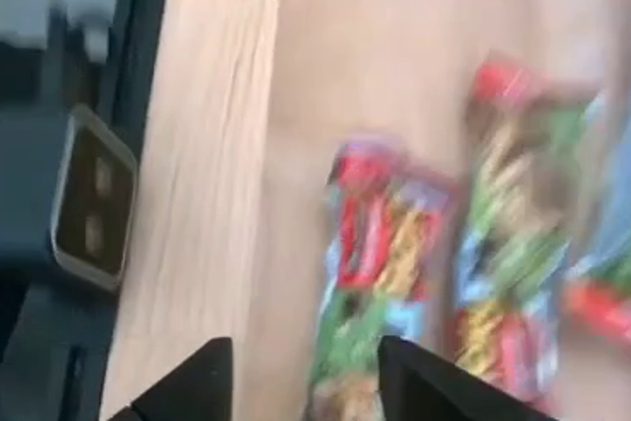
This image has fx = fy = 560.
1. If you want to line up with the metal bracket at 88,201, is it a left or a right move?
left
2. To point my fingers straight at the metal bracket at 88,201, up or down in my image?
up
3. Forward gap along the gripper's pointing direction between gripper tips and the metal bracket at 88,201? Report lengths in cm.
5.8
